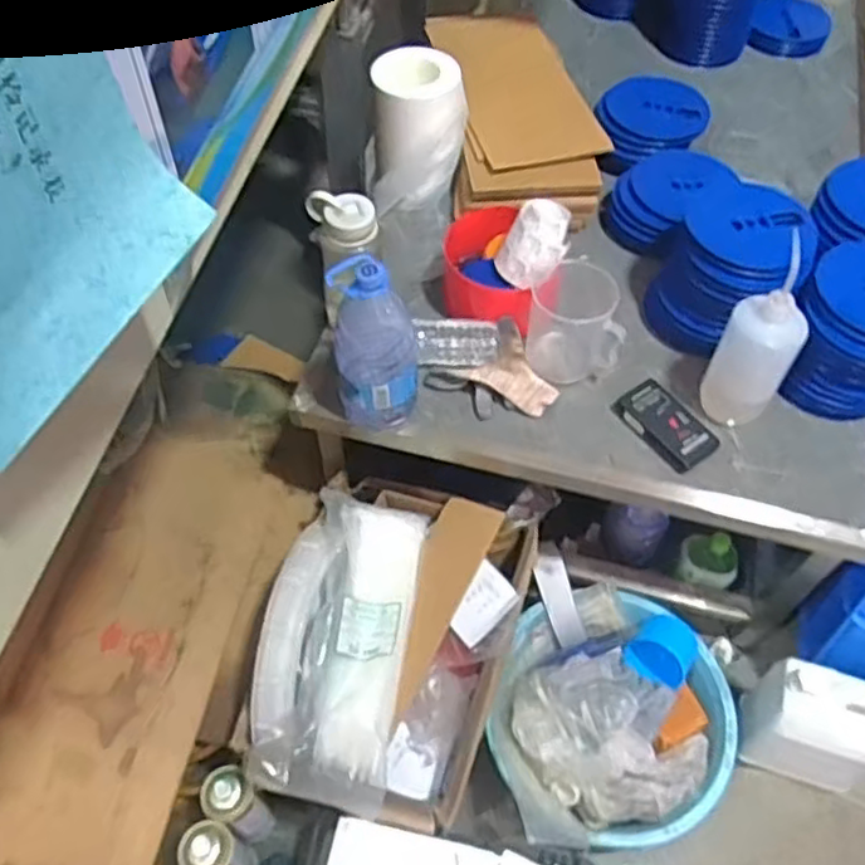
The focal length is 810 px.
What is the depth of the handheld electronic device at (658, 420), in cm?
106.7
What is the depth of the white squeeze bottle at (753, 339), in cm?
100.0
